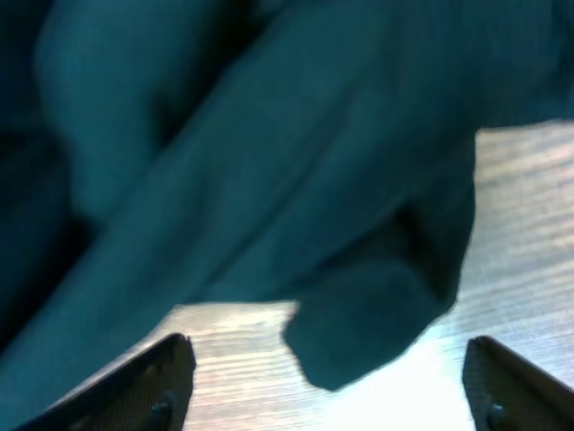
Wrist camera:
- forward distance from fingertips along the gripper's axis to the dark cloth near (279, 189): 8.5 cm.
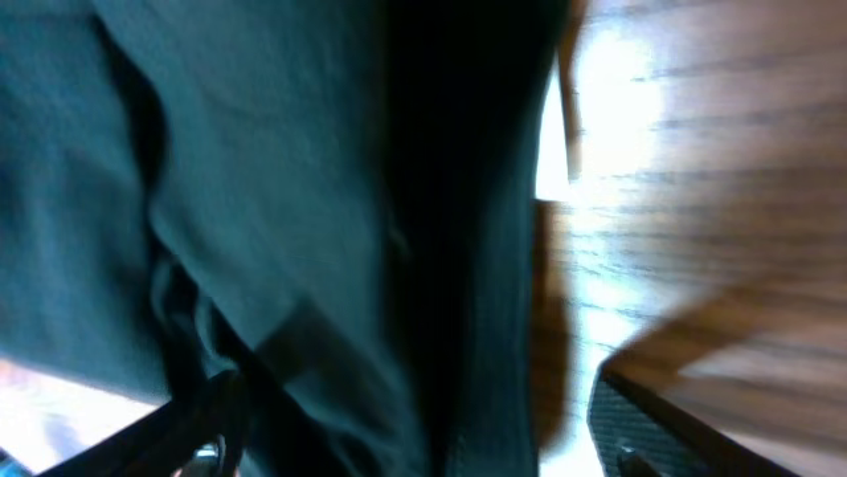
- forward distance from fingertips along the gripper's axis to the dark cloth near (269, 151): 1.6 cm.
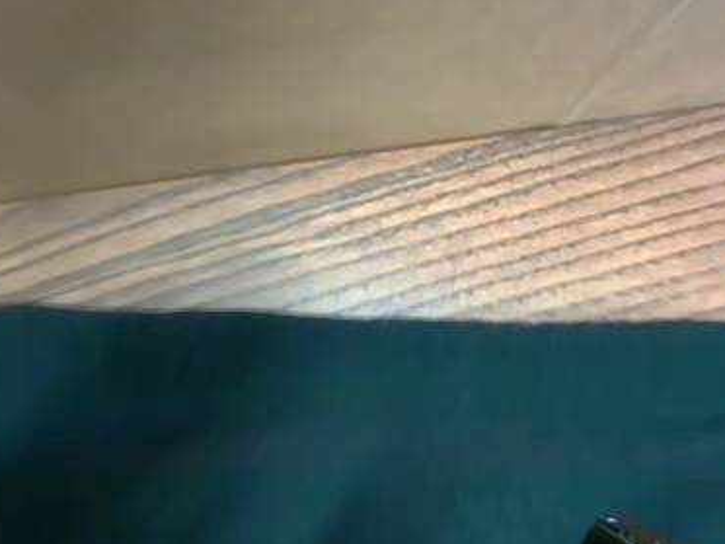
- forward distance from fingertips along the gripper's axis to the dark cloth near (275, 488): 8.1 cm.
